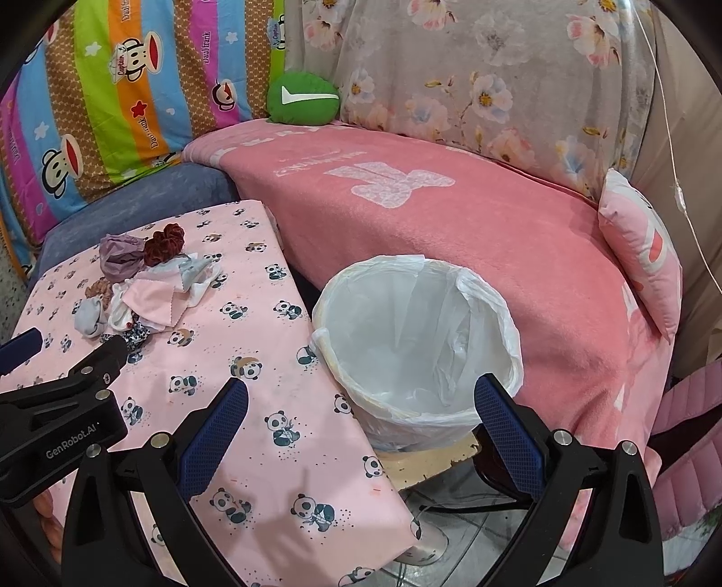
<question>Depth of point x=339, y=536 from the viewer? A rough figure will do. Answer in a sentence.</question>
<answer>The depth is 6 inches.</answer>
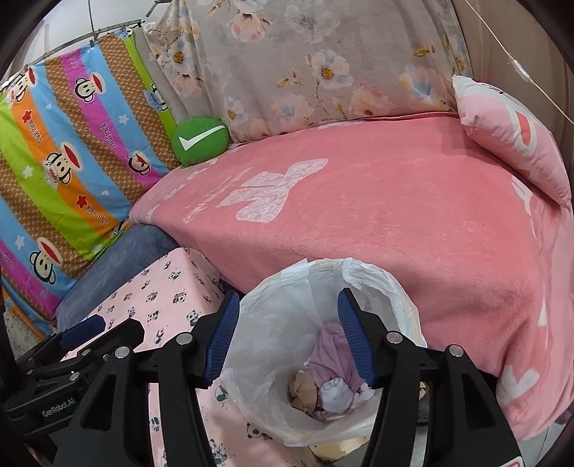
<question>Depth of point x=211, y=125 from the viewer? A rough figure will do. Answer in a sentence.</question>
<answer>The depth is 44 inches.</answer>
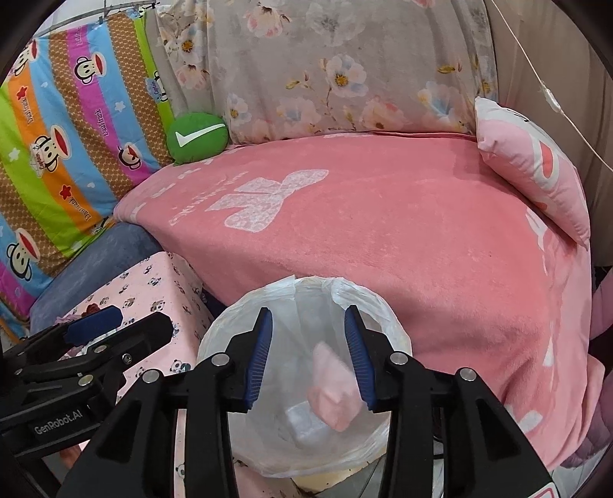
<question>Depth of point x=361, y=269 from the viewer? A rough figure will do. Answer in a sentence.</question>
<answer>The depth is 12 inches.</answer>
